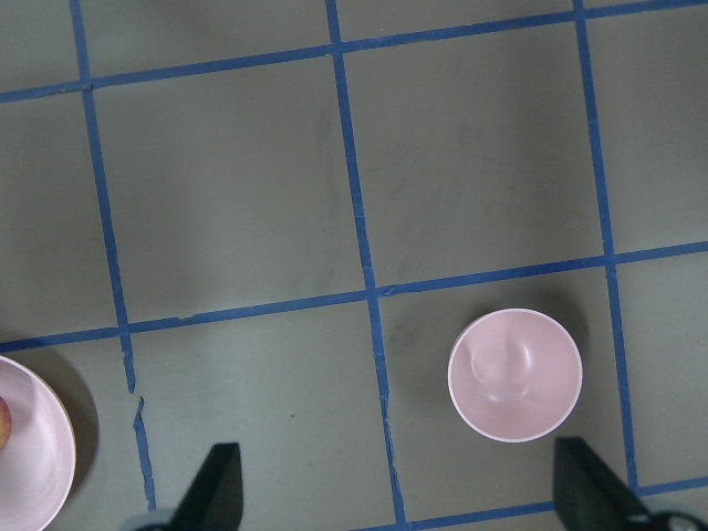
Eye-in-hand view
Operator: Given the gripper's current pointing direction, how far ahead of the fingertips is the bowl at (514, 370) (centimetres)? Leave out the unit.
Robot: 33.9
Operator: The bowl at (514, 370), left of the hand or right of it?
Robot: right
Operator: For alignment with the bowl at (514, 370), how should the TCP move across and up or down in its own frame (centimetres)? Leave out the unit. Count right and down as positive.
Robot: 14.1, 7.9
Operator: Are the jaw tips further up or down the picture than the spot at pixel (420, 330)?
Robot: down
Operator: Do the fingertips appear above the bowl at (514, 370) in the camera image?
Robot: no
